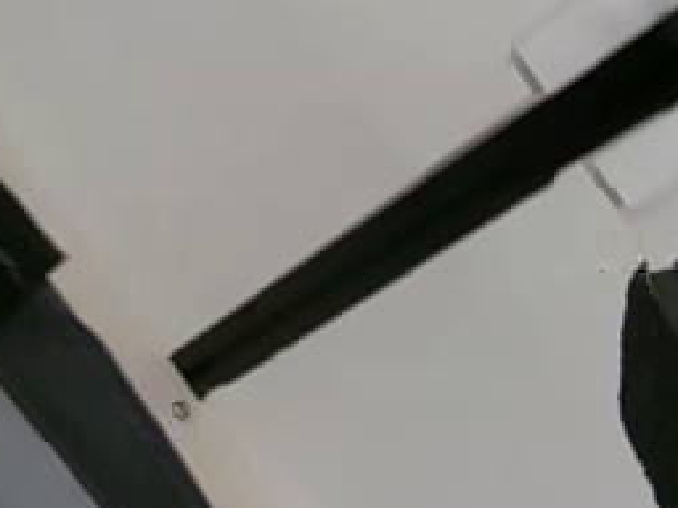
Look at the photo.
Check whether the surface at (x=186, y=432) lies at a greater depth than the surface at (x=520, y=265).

yes

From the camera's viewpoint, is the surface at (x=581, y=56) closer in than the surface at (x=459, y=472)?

yes

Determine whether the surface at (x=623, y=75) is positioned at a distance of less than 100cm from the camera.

yes

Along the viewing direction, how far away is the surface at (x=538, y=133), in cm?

53.1cm

